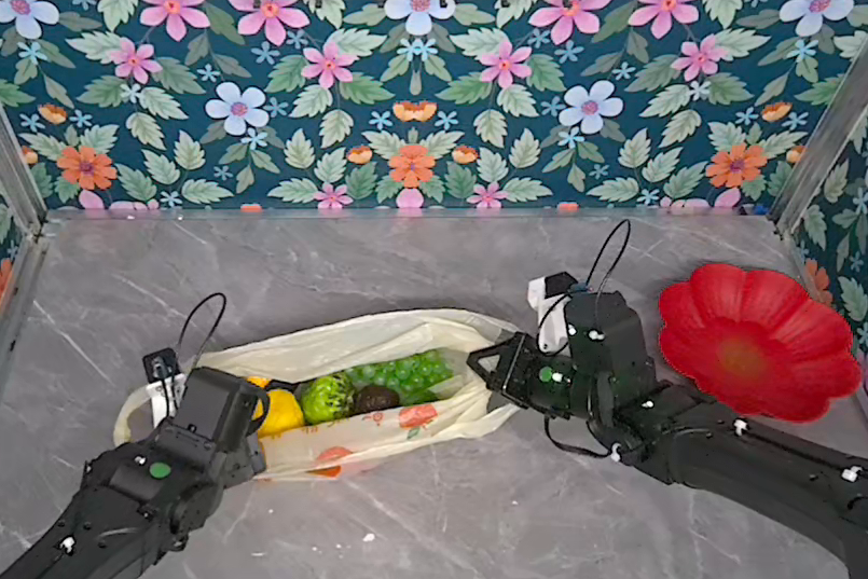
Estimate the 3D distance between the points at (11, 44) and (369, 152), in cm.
50.6
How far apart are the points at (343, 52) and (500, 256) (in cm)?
37.6
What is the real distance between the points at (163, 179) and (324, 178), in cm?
24.9
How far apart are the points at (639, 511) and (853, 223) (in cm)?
53.9
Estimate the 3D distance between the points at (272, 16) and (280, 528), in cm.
63.3
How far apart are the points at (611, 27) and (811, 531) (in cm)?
70.0
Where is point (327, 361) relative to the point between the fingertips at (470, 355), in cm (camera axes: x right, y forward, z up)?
-16.3, 0.3, -0.8
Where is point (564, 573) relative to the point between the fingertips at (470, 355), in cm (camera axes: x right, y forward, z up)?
10.4, -1.1, -24.3
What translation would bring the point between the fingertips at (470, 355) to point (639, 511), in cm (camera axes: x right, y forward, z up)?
20.5, 3.7, -18.8
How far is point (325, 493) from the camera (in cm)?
94.9
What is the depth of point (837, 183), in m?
1.155
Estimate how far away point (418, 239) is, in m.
1.204
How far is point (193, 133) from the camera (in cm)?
115.4
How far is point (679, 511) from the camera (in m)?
0.931
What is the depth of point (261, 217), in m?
1.243
